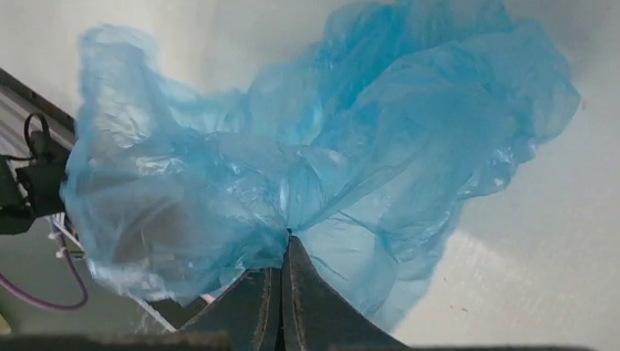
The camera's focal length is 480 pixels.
Query: Estimate the camera's range to point (581, 136).
A) 28 centimeters
B) 17 centimeters
C) 48 centimeters
Result: A)
Query: Estimate the camera's range to point (524, 41).
A) 42 centimeters
B) 28 centimeters
C) 19 centimeters
D) 12 centimeters
Result: B)
Query: Estimate the camera's range to point (553, 88).
A) 27 centimeters
B) 16 centimeters
C) 10 centimeters
Result: A)
